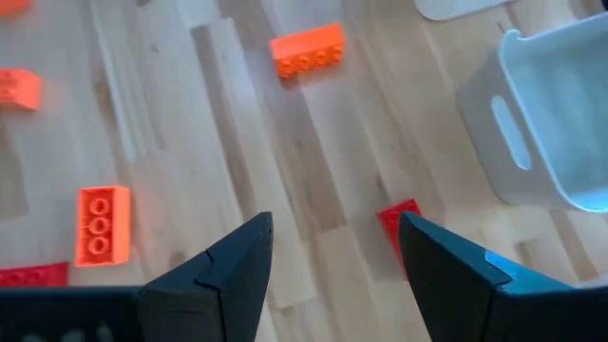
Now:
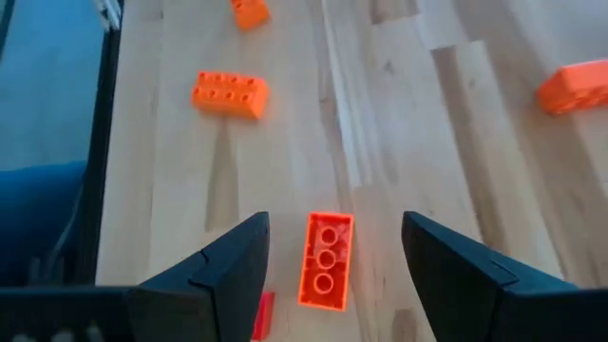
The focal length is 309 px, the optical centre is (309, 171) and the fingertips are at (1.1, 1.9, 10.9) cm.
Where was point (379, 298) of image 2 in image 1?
[156, 248]
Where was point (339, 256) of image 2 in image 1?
[111, 221]
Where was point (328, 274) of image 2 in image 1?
[102, 237]
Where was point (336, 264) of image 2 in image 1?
[109, 228]
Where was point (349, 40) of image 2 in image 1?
[117, 25]
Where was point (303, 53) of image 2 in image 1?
[73, 41]
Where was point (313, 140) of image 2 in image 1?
[89, 124]
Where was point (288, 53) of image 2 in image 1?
[57, 42]
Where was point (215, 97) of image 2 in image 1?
out of view
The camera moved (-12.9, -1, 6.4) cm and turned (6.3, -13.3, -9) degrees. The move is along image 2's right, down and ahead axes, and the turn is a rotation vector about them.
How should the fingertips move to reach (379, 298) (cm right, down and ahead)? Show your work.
Same point in image 1: (156, 248)
Lens distortion: small
Corrected for the turn = (156, 248) rotated by (-6.3, 13.3, 9) degrees = (222, 258)
Shift in x = 222 - 379 = -157 px
Pixels from centre = 222 - 309 = -87 px
Depth = (focal length * move right - pixels from centre * move ahead) / shift = (309 * (-12.9) - (-87) * 6.4) / (-157) = (-3986.1 - (-556.8)) / (-157) = -3429.3 / (-157) = 21.8 cm
Right of the camera = (x - centre x) * depth / focal length = (379 - 309) * 21.8 / 309 = 4.9 cm
Down from the camera = (y - centre y) * depth / focal length = (298 - 171) * 21.8 / 309 = 9.0 cm
From the fingertips = (right, down, depth) - fingertips = (4.9, 9.0, 21.8) - (1.1, 1.9, 10.9) = (3.8, 7.1, 10.9) cm
If I closed now, would that point be between the fingertips? no
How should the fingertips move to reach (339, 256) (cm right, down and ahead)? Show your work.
Same point in image 1: (111, 221)
Lens distortion: small
Corrected for the turn = (111, 221) rotated by (-6.3, 13.3, 9) degrees = (191, 225)
Shift in x = 191 - 339 = -148 px
Pixels from centre = 191 - 309 = -118 px
Depth = (focal length * move right - pixels from centre * move ahead) / shift = (309 * (-12.9) - (-118) * 6.4) / (-148) = (-3986.1 - (-755.2)) / (-148) = -3230.9 / (-148) = 21.8 cm
Right of the camera = (x - centre x) * depth / focal length = (339 - 309) * 21.8 / 309 = 2.1 cm
Down from the camera = (y - centre y) * depth / focal length = (256 - 171) * 21.8 / 309 = 6.0 cm
From the fingertips = (right, down, depth) - fingertips = (2.1, 6.0, 21.8) - (1.1, 1.9, 10.9) = (1.0, 4.1, 10.9) cm
If I closed now, would that point be between the fingertips? no
